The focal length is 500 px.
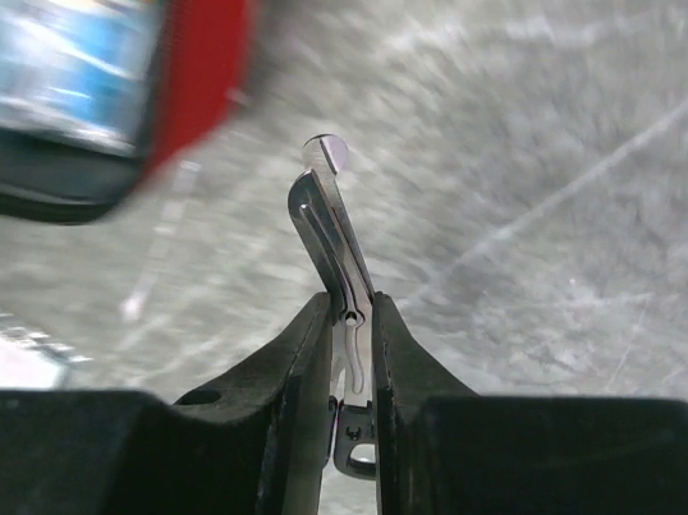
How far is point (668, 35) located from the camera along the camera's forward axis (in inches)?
8.51

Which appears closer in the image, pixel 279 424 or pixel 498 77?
pixel 279 424

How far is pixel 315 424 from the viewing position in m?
0.101

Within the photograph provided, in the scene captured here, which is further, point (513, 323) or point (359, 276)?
point (513, 323)

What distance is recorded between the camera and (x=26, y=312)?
30.6cm

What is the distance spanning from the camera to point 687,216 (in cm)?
25.2

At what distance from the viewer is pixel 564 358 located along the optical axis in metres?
0.295

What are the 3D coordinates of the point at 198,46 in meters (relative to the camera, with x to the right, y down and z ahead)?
(-0.049, -0.071, 0.169)

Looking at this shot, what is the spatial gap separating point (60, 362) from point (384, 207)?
0.731ft

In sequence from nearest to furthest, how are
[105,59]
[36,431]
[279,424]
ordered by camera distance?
[36,431] < [279,424] < [105,59]

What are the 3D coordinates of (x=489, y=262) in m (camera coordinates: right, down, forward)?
(0.079, 0.003, 0.271)

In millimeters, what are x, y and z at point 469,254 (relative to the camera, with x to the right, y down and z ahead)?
(68, -1, 270)

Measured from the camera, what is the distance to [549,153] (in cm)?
24.3

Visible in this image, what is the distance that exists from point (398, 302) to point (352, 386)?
11.8cm

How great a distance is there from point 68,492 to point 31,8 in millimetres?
220

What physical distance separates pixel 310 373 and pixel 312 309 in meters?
0.037

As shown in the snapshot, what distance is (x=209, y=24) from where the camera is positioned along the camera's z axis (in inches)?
6.82

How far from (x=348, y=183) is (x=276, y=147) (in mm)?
40

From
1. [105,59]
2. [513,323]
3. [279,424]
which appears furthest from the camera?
[513,323]

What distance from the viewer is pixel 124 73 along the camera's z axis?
20.2 centimetres

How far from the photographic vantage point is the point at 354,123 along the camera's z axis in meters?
0.244

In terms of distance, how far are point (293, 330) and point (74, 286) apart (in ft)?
0.774

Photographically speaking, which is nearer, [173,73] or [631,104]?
[173,73]
